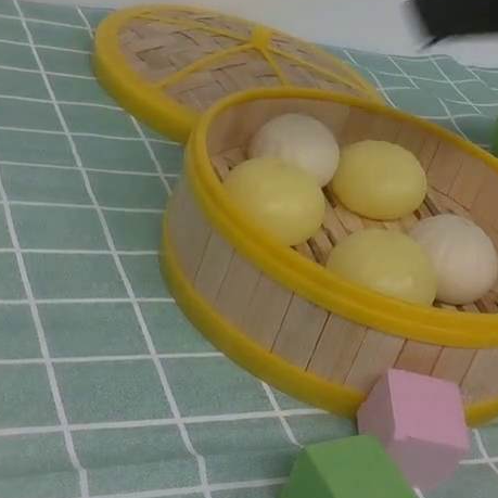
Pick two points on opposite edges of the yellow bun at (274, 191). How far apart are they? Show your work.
Real size: about 5.1 cm
Opposite edges: (245, 162), (315, 232)
Size in the image = sqrt((315 - 245)^2 + (232 - 162)^2) = 99 px
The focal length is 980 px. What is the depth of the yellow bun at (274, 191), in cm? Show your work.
Distance from the camera = focal length * real size / size in the image = 980 * 5.1 / 99 = 50.5 cm
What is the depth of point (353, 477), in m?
0.367
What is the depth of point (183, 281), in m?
0.478
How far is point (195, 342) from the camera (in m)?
0.464
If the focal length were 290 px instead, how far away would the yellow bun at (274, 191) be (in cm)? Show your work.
Distance from the camera = focal length * real size / size in the image = 290 * 5.1 / 99 = 14.9 cm
